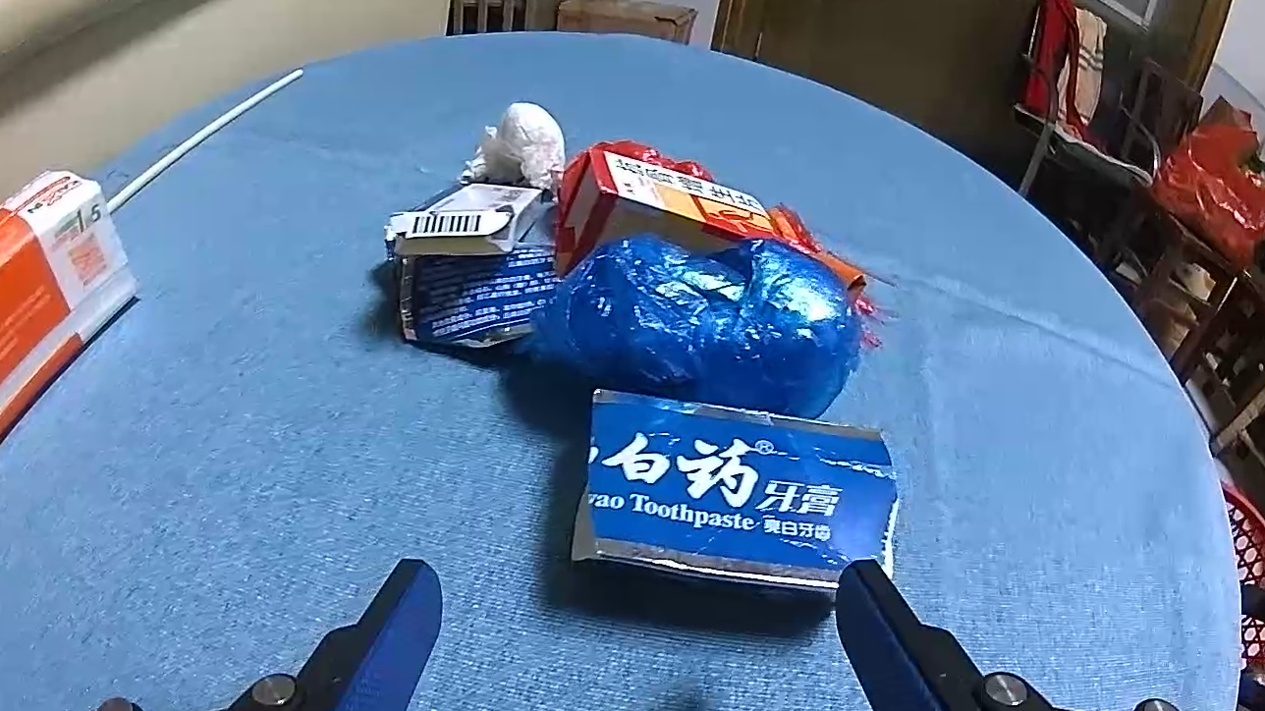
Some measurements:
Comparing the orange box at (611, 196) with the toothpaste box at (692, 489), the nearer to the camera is the toothpaste box.
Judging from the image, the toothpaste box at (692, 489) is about 8.1 cm long.
